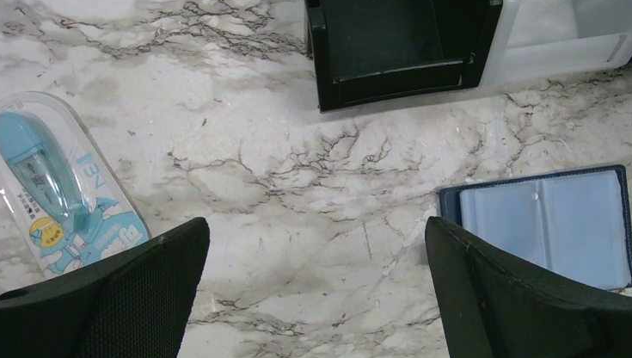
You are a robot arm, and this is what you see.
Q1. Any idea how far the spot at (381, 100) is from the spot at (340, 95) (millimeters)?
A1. 32 millimeters

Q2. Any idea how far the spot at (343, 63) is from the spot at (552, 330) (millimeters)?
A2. 259 millimeters

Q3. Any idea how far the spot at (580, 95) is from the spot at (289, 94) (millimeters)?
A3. 246 millimeters

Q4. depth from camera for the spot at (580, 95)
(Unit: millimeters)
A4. 302 millimeters

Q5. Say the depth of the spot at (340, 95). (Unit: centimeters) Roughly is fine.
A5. 26 centimeters

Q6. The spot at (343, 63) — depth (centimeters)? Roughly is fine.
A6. 29 centimeters

